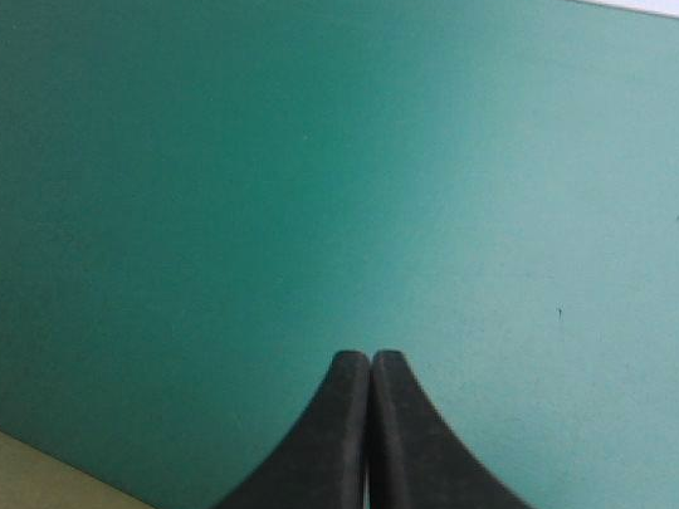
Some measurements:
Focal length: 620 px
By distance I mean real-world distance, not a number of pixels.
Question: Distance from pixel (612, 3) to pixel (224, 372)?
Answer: Around 356mm.

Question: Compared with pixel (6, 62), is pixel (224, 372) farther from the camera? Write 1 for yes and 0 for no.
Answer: 0

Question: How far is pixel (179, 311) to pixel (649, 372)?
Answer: ~284mm

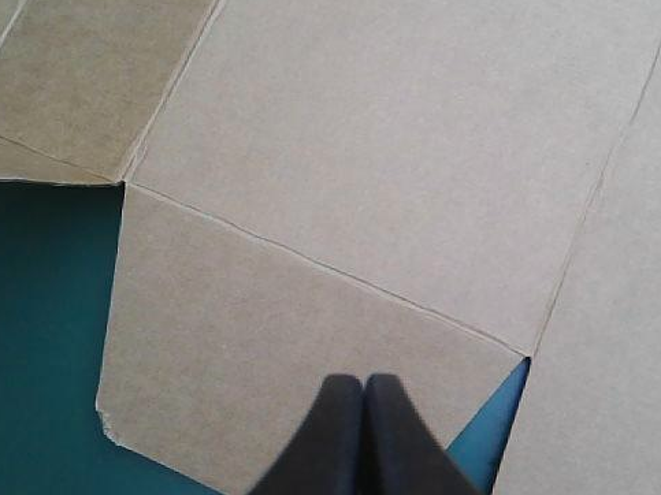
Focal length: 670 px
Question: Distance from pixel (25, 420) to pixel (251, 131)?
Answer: Around 151mm.

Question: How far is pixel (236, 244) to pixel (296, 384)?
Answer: ~64mm

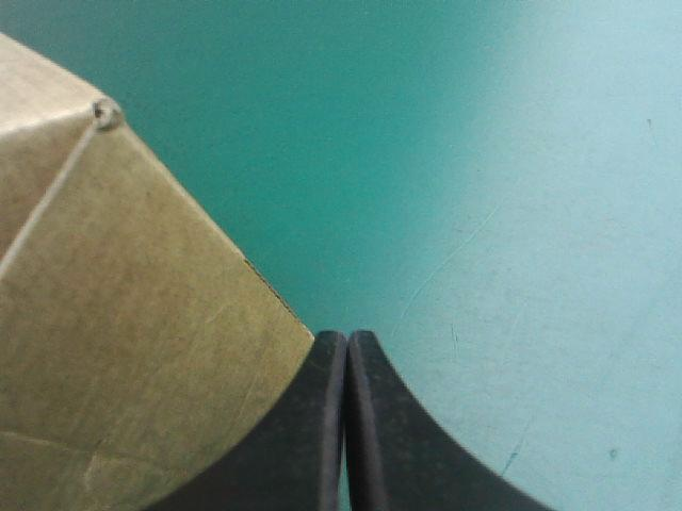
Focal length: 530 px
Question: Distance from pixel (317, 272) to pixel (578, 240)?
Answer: Around 129mm.

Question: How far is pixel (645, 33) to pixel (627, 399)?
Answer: ~216mm

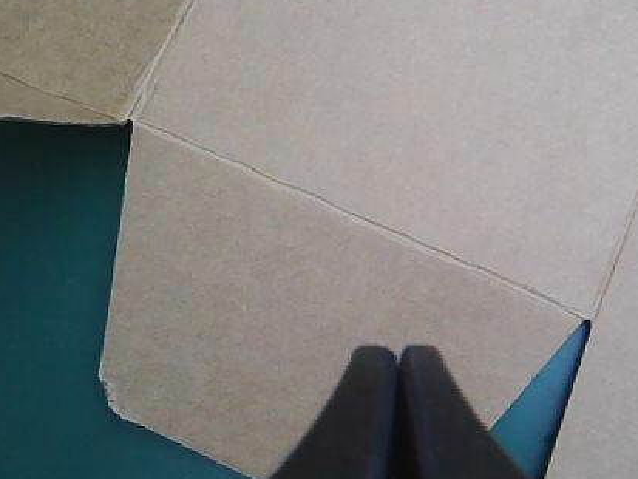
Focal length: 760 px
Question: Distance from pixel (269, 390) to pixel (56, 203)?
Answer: Around 108mm.

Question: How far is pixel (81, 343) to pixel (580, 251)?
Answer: ~183mm

